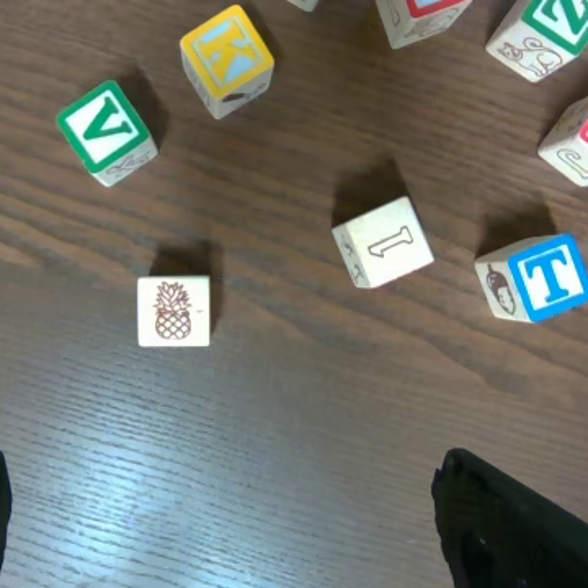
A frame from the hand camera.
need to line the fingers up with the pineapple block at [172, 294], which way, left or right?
left
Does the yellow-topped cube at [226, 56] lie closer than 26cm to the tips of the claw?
yes
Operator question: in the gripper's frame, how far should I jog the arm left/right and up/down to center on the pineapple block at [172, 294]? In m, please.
0.018 left; 0.026 down
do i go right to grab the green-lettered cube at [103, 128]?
no
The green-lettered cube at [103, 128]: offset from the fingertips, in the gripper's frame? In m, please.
0.047 left; 0.037 up; 0.159 forward
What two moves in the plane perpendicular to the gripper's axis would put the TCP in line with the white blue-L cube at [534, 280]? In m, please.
0.135 right; 0.020 down
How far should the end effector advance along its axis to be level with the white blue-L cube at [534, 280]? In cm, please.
13.3
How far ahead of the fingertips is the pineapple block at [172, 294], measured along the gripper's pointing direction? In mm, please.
130
